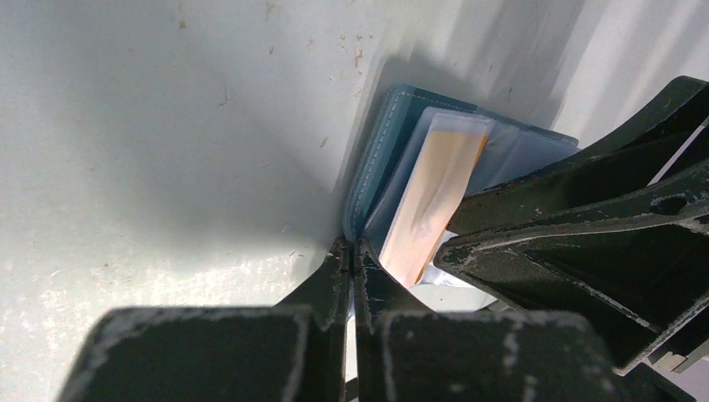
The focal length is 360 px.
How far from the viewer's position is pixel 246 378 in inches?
1.20

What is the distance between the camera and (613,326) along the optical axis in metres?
0.14

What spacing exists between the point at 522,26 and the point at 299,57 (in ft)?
0.37

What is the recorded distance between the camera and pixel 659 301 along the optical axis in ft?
0.42

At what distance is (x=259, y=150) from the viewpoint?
0.11 m

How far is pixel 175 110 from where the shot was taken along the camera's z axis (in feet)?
0.29

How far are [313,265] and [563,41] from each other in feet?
0.55

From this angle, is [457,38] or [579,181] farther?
[579,181]

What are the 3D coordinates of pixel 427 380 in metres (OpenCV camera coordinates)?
(0.006, 0.015, 0.030)

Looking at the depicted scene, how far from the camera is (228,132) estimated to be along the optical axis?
3.87 inches

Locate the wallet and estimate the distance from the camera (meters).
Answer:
(378, 146), 0.129 meters

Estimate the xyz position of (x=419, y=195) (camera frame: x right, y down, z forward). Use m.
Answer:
(0.026, -0.002, 0.149)

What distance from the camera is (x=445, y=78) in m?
0.14

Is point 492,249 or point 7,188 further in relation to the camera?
point 492,249

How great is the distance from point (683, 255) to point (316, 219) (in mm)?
129

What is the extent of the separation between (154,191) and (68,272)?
29 millimetres

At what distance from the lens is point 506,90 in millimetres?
173

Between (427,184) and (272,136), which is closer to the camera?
(272,136)
